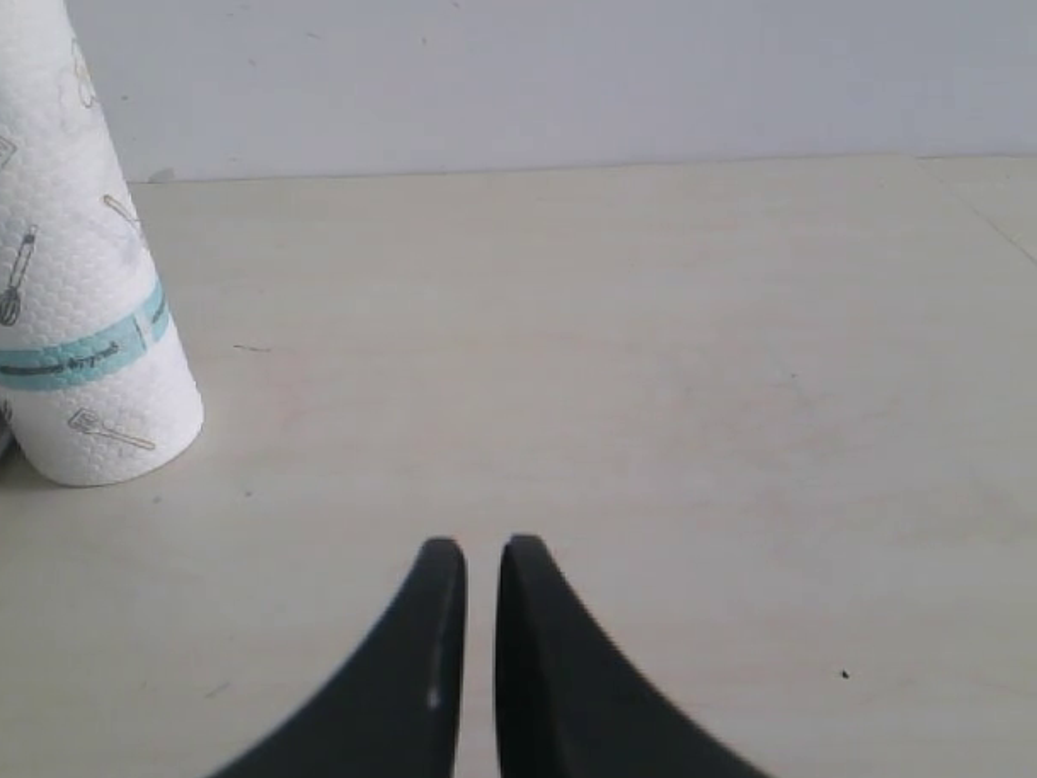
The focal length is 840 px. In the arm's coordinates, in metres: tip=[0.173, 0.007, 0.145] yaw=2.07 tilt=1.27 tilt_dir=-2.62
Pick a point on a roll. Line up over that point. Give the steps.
Roll: at (58, 305)
Where the gripper would land: below the image
Offset right in the image ≈ -0.170 m
Offset up in the image ≈ 0.203 m
Image right, in the arm's axes = (cos(yaw), sin(yaw)) = (cos(2.07), sin(2.07)) = (-0.479, 0.878)
Image up, in the arm's axes = (-sin(yaw), cos(yaw)) = (-0.878, -0.479)
Move = offset right × image right + offset up × image up = -0.170 × (-0.479, 0.878) + 0.203 × (-0.878, -0.479) = (-0.097, -0.246) m
New position = tip + move = (0.173, 0.007) + (-0.097, -0.246) = (0.076, -0.239) m
Length of the move = √((-0.097)² + (-0.246)²) = 0.264 m
Lined up already (within 0.02 m)? 0.264 ≥ 0.02, so no
